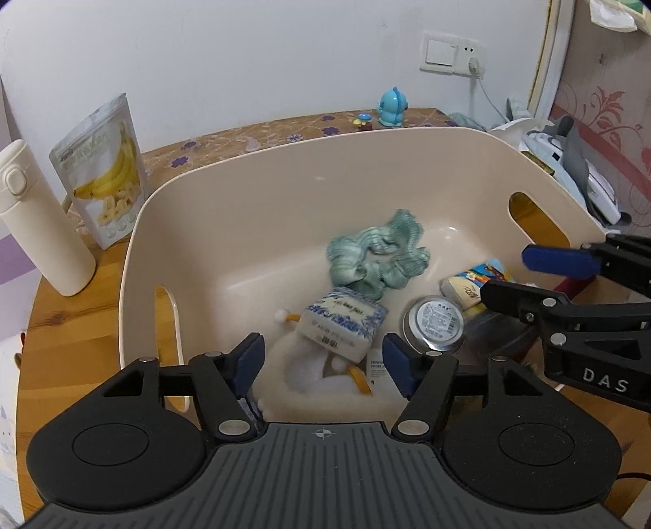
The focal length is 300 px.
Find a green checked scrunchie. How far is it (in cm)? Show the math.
Pixel: (369, 278)
Edge pixels: (332, 280), (417, 242)
Size in pixels = √((417 - 332)² + (280 - 242)²) = 93 px
True size ≈ 7.7 cm
Distance = focal length · true size / size in pixels = 300 · 7.7 / 93 = 24.8 cm
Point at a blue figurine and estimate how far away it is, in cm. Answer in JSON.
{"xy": [392, 107], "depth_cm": 45.5}
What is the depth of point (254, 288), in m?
0.27
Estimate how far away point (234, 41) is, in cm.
37.2
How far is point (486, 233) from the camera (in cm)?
27.8
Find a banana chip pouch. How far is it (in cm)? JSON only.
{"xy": [98, 160], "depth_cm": 24.8}
